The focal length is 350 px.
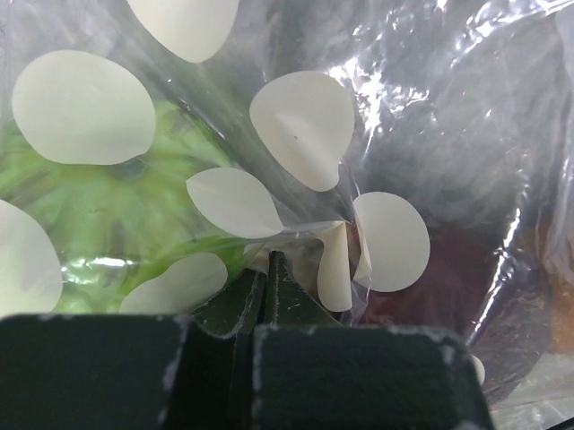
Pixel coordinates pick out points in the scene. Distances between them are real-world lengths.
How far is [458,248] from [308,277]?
2.85 inches

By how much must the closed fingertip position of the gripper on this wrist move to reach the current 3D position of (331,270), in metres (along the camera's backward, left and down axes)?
(-0.002, -0.026, 0.005)

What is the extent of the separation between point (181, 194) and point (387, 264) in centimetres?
9.5

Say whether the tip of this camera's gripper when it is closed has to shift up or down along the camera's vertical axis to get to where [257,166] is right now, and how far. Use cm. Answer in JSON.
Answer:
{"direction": "up", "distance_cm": 3.8}

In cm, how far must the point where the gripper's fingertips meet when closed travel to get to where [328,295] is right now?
2.9

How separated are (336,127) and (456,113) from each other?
47 mm

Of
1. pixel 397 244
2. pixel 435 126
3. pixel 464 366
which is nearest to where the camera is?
pixel 464 366

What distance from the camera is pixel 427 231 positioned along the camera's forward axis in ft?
0.515

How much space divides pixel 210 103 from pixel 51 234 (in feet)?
0.242

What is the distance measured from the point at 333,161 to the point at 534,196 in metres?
0.092

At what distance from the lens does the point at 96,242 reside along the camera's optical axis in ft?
0.422

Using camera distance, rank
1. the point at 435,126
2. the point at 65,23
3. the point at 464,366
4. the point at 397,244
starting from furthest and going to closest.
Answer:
the point at 397,244 → the point at 435,126 → the point at 65,23 → the point at 464,366

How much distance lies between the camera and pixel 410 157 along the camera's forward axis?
0.141 metres

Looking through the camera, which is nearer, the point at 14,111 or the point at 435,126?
the point at 14,111

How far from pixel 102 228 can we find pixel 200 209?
0.036 m

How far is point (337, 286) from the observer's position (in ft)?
0.495

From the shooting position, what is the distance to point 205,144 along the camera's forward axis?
0.131 m

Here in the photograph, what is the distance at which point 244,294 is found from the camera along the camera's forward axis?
0.095 m

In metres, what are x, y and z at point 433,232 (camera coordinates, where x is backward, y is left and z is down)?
(-0.158, -0.067, 0.007)

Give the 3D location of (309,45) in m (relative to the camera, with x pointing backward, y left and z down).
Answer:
(-0.119, -0.008, -0.059)

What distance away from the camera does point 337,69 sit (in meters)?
0.123

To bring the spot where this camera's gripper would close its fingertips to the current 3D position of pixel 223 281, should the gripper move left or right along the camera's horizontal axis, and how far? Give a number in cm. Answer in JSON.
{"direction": "left", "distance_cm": 1.9}

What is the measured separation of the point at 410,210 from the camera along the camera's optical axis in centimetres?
15.2

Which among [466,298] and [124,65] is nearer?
[124,65]

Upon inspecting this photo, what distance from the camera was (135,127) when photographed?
0.405ft

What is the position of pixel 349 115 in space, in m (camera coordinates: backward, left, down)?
(-0.130, -0.024, -0.038)

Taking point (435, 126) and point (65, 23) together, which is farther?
point (435, 126)
